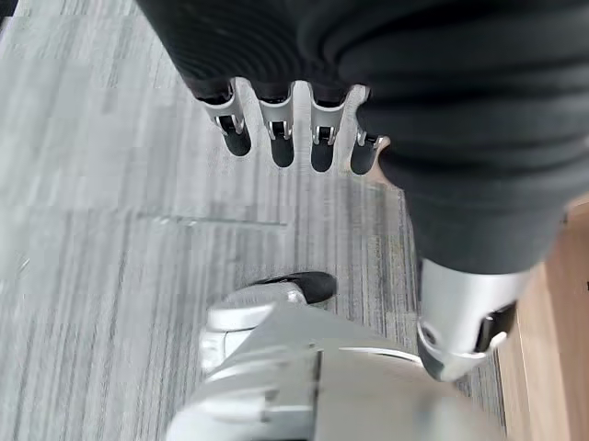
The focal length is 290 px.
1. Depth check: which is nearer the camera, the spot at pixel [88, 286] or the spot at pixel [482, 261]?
spot at pixel [482, 261]
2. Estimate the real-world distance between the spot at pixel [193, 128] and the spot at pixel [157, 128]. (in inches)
3
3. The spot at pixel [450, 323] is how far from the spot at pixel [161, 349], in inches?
24
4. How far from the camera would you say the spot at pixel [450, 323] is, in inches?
3
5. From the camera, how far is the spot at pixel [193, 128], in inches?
26
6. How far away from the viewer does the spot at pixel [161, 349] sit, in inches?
22
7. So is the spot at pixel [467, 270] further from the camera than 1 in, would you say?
yes
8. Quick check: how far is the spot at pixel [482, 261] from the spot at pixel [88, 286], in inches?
27
